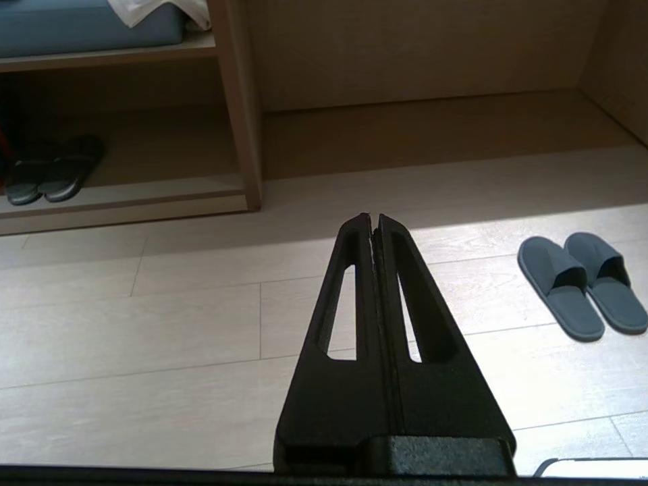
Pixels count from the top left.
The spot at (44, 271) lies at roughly 41.1 inches from the camera.
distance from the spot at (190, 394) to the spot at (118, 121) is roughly 38.1 inches
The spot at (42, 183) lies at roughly 44.3 inches from the camera.
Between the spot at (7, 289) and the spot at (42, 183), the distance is 11.1 inches.
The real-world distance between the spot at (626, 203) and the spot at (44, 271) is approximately 57.8 inches.
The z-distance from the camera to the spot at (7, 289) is 39.7 inches.
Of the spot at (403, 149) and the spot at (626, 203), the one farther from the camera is the spot at (403, 149).
